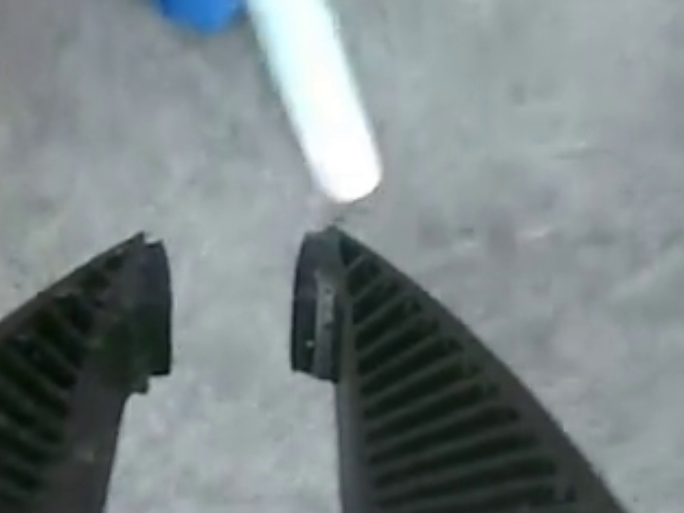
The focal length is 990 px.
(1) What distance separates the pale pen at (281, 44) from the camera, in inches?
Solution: 6.2 inches
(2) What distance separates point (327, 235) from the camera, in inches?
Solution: 5.4 inches
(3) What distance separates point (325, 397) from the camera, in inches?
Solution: 7.7 inches
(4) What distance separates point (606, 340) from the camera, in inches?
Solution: 7.8 inches
